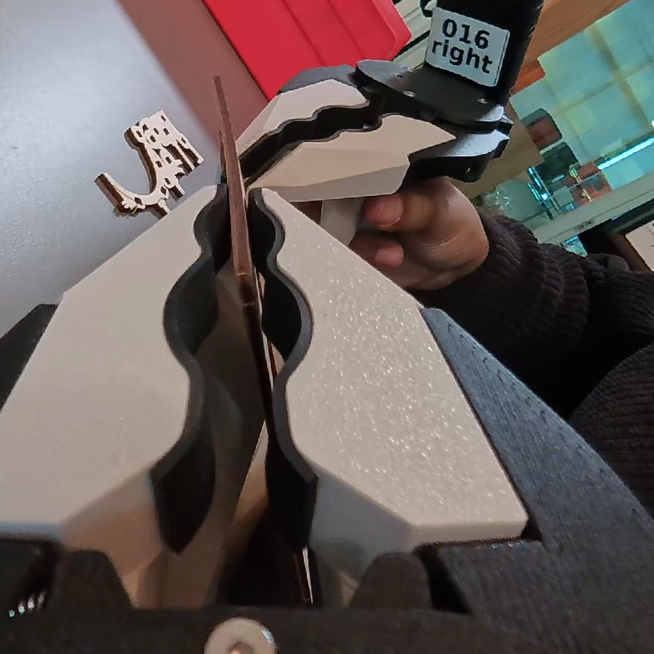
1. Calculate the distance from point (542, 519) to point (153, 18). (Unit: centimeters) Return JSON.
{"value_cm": 34.9}
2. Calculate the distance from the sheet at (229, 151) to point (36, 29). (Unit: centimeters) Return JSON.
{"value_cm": 14.5}
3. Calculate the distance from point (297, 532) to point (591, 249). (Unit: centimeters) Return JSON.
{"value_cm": 92.2}
